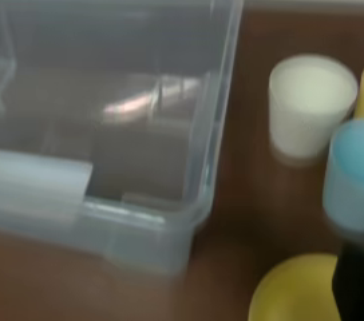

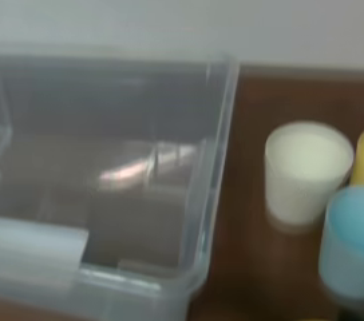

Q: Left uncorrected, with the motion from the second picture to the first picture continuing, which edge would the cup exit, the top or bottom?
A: Top
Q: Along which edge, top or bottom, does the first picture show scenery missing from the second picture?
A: Bottom
